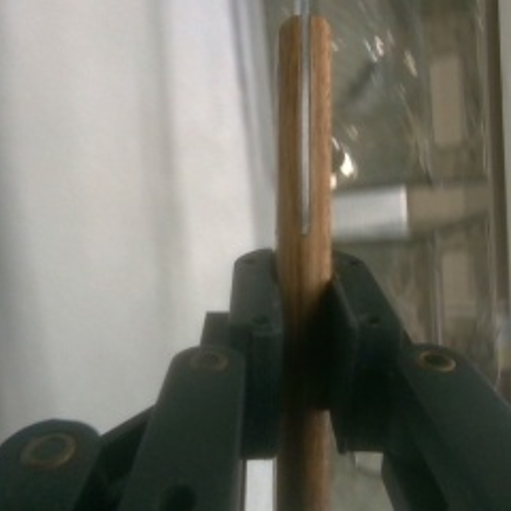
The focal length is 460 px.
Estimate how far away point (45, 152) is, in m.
0.13
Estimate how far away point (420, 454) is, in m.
0.06
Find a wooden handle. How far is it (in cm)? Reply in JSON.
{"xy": [303, 250], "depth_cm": 8.8}
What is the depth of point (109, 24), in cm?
15.2
